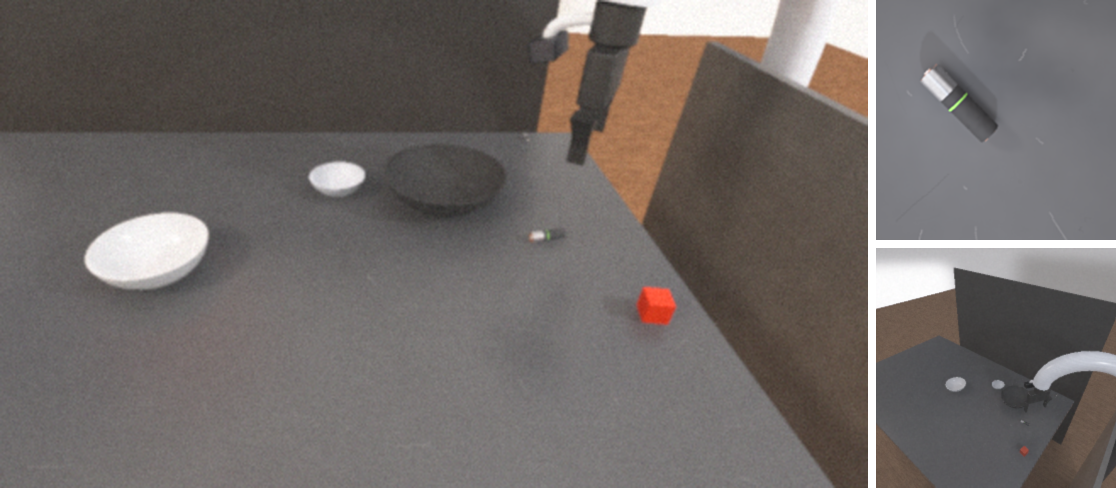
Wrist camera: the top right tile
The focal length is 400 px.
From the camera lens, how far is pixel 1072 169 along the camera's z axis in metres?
0.248

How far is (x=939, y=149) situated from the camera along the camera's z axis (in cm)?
24.5

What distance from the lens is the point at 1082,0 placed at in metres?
0.225

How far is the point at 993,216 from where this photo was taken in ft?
0.840

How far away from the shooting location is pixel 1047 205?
0.834 feet

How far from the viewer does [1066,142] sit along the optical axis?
24.4 centimetres
